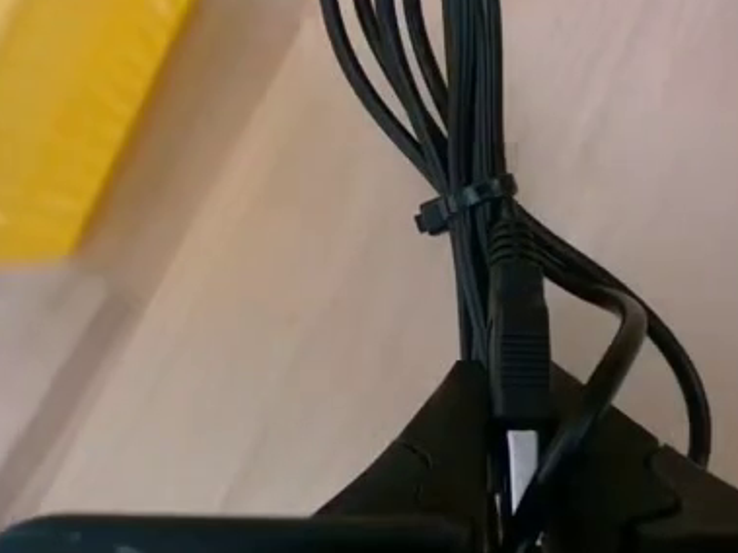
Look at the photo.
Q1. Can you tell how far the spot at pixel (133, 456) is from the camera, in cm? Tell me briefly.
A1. Looks like 17.3 cm.

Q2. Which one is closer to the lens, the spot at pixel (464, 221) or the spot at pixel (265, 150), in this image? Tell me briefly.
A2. That would be the spot at pixel (464, 221).

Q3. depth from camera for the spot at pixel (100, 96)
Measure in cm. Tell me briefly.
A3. The spot at pixel (100, 96) sits about 16.9 cm away.

